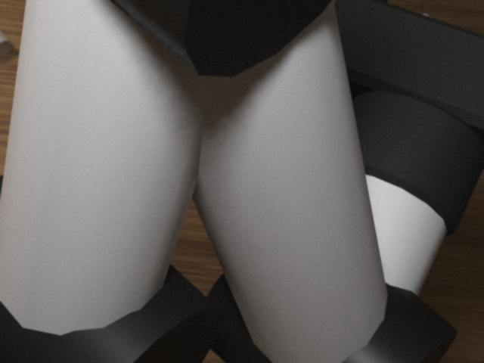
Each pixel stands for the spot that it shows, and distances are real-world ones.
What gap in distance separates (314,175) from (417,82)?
7.25 inches

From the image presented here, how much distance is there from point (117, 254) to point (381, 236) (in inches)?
6.84

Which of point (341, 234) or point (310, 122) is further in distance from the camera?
point (341, 234)

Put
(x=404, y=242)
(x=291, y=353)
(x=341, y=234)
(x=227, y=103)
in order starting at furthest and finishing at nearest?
(x=404, y=242), (x=291, y=353), (x=341, y=234), (x=227, y=103)

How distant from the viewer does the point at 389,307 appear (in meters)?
0.50

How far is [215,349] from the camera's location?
522 millimetres

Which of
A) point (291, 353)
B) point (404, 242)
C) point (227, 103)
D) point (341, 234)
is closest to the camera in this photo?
point (227, 103)

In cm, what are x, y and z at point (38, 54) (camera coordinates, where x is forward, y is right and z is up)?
(32.1, -5.8, 3.6)

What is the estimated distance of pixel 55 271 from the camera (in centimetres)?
38.0

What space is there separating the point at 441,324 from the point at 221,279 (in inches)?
3.92

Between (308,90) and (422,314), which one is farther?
(422,314)

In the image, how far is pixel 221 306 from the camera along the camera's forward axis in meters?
0.51

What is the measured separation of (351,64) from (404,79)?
0.03 meters

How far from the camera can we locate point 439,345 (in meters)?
0.50

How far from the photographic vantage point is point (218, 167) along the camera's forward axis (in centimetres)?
36.1

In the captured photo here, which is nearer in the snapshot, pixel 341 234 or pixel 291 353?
pixel 341 234

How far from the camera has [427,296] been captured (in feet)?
4.89

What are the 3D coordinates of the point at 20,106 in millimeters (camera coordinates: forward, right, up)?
(347, -68, 23)

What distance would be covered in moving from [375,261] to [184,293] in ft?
0.27

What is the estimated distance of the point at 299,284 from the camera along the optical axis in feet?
1.39

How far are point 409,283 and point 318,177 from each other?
6.29 inches

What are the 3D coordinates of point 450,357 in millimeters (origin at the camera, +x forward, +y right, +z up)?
(1454, 267, -226)

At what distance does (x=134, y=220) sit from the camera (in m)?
0.36
